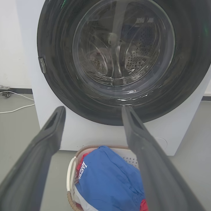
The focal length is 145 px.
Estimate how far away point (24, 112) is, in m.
0.978
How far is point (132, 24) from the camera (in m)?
0.422
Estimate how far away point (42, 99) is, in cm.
52.9
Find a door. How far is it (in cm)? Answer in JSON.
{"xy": [190, 59], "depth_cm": 39.8}
